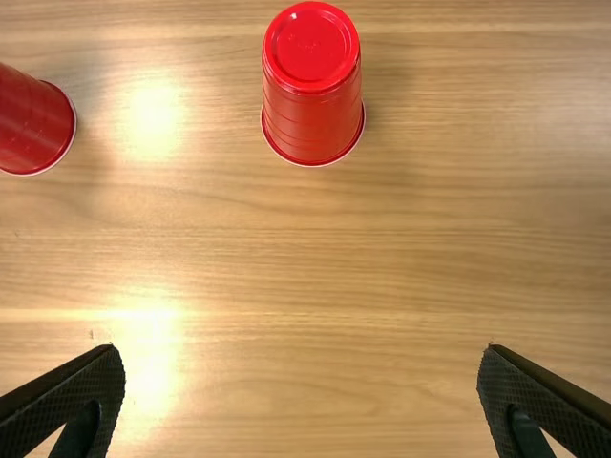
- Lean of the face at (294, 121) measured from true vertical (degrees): 7
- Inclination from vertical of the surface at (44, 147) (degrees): 11
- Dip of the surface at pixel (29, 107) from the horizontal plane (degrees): 85
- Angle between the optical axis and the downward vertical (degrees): 6
